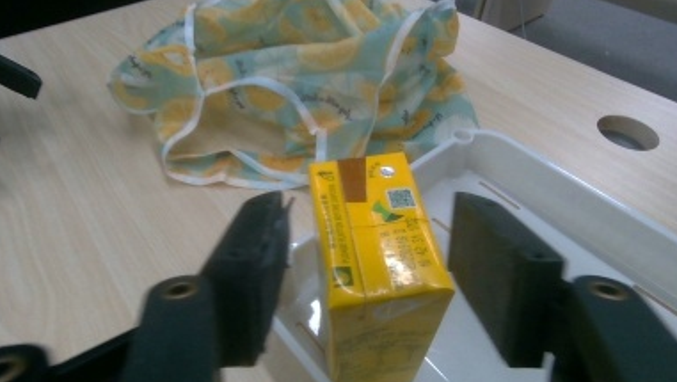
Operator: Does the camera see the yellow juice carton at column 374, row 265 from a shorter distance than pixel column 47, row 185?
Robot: yes
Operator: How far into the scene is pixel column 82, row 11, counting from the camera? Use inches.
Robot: ~23 in
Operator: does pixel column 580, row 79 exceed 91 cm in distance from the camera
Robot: no
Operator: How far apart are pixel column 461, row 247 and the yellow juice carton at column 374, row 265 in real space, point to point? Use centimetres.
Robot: ~4 cm
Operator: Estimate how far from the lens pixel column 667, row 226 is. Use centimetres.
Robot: ~28 cm
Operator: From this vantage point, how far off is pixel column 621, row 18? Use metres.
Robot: ~1.95 m
